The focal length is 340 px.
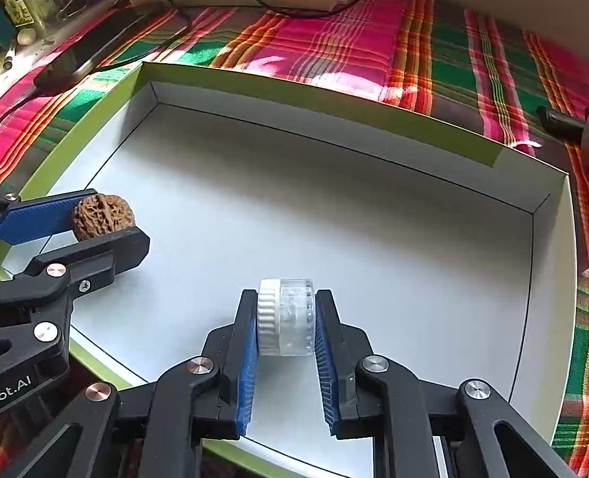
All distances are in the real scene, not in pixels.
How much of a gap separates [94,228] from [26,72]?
0.341 meters

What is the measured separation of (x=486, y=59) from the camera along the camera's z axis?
229mm

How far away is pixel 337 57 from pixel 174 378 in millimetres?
233

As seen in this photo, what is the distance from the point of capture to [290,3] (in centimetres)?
26.4

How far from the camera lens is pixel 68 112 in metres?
0.208

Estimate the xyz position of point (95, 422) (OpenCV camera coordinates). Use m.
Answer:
(-0.041, 0.040, 0.054)

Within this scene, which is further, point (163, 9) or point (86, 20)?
point (86, 20)

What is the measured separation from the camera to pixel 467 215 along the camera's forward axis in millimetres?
147

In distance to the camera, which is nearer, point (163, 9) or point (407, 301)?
point (407, 301)

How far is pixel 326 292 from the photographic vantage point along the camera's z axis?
0.376 ft

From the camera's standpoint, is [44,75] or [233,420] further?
[44,75]

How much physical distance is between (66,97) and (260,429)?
284 mm

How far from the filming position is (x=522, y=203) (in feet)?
0.467

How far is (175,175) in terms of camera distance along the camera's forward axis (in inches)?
6.52

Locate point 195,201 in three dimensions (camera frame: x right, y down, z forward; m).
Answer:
(-0.048, -0.018, 0.157)

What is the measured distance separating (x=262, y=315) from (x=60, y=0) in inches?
21.13

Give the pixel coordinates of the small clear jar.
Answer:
(287, 318)

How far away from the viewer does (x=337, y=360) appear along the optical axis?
81mm
